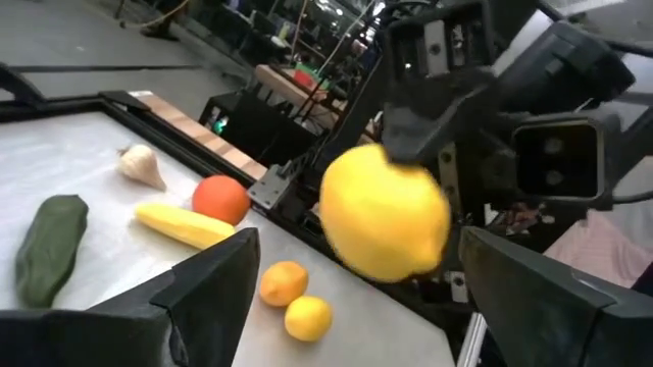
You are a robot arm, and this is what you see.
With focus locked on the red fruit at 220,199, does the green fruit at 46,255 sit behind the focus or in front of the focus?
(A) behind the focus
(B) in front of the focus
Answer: (B)
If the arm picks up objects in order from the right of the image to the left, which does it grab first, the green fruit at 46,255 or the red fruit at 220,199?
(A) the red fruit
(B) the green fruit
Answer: (A)
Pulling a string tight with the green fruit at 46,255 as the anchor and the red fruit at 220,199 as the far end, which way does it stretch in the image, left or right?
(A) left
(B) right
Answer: (B)
